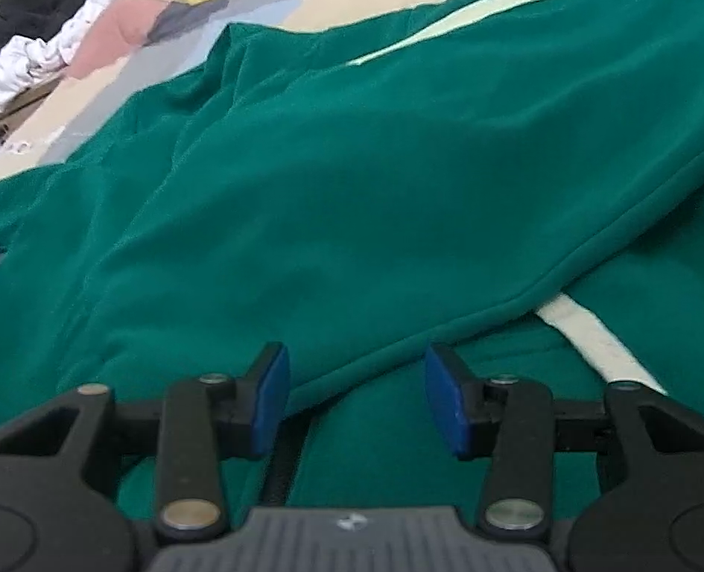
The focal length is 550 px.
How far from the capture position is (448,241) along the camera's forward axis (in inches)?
7.74

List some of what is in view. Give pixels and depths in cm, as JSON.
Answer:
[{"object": "green sweatshirt", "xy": [420, 179], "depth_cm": 21.3}]

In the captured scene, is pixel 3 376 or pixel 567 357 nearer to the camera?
pixel 567 357

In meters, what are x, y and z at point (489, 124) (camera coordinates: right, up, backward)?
(0.055, 0.063, -0.209)

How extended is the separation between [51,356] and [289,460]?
0.540 ft

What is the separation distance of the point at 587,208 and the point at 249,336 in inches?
5.15

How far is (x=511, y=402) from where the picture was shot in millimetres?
91

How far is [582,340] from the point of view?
169mm

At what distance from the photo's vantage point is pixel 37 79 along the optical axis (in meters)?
1.126

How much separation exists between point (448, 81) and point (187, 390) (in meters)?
0.188

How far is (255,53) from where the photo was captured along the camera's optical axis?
41.5 centimetres

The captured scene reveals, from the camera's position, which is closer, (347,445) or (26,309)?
(347,445)

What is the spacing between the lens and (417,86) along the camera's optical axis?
0.769ft

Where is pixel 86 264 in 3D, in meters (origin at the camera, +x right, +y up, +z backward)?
(-0.164, 0.010, -0.316)

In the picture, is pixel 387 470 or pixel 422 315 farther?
pixel 422 315

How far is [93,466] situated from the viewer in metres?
0.074

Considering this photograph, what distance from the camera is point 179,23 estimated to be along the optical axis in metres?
0.831

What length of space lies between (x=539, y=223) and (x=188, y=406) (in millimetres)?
142
